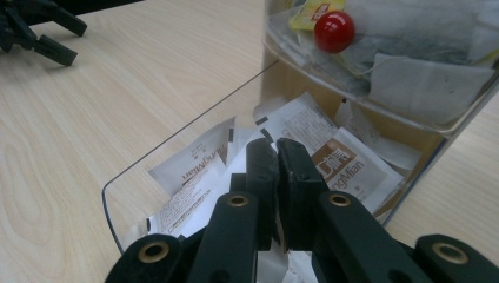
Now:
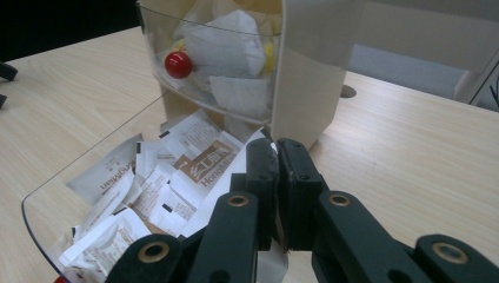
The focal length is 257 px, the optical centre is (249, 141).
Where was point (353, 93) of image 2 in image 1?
hidden
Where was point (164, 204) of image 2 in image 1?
hidden
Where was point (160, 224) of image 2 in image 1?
hidden
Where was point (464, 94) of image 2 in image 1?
out of view
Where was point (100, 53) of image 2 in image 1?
[167, 13]
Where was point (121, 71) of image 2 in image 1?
[190, 35]
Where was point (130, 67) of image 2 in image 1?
[198, 32]
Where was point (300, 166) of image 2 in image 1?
on the gripper
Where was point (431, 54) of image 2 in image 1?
out of view
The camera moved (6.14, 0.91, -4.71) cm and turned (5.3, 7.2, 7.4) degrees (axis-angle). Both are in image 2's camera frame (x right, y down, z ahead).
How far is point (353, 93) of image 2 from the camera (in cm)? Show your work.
In image 1: hidden, so can't triangulate
Depth by eye ≈ 41.1 cm
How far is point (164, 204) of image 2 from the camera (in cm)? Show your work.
In image 1: hidden, so can't triangulate
Depth by eye ≈ 19.1 cm
